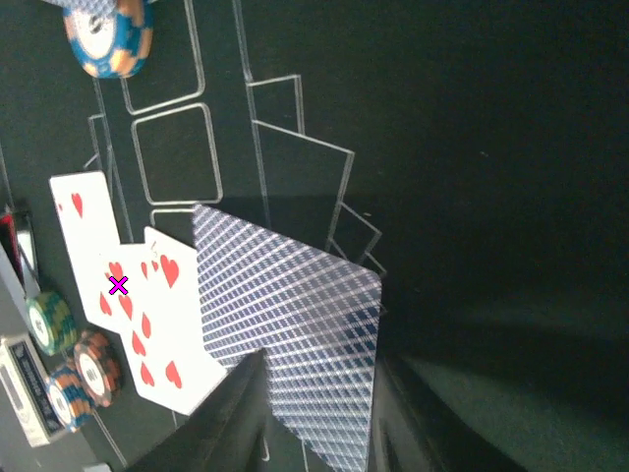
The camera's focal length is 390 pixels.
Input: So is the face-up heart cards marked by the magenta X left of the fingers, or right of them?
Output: Pretty sure it's left.
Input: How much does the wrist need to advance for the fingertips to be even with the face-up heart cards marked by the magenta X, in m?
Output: The face-up heart cards marked by the magenta X: 0.089 m.
